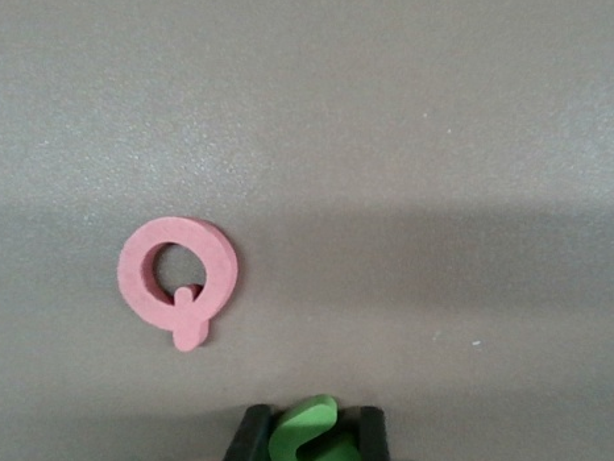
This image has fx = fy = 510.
How far into the scene is point (x=463, y=253), counting from the camera, in cm?
Answer:
15.0 cm
How far is the green letter at (x=293, y=447) from me, looking through this camera, in cm?
Answer:
14.4 cm
Tell me the distance from the camera to point (x=233, y=220). Answer in cm.
Answer:
15.5 cm
Tell me how far into the scene point (x=79, y=187) sits, measured from the camera. Answer in cm.
Answer:
15.8 cm
If I'm looking through this camera, how far away is point (x=67, y=444), in cm?
Answer:
16.2 cm
Please determine how far apart point (x=420, y=302) and point (x=79, y=187) are. Answer in cm.
Answer:
10.8 cm
